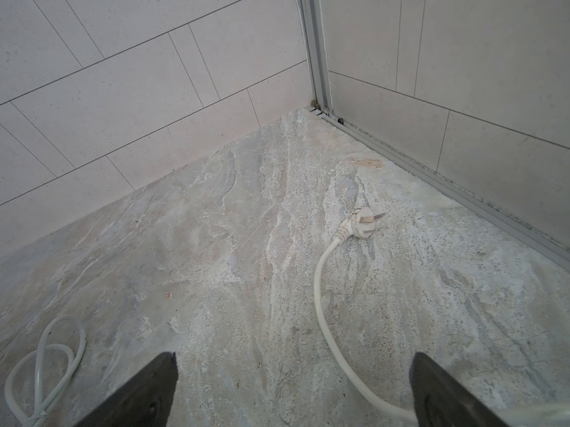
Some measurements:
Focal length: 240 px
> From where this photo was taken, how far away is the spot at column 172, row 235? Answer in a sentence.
The spot at column 172, row 235 has a depth from the camera of 36.8 cm.
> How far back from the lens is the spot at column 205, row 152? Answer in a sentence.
From the viewpoint of this photo, the spot at column 205, row 152 is 55.6 cm away.
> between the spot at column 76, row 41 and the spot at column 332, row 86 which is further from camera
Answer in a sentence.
Between the spot at column 332, row 86 and the spot at column 76, row 41, the one that lies farther from the camera is the spot at column 332, row 86.
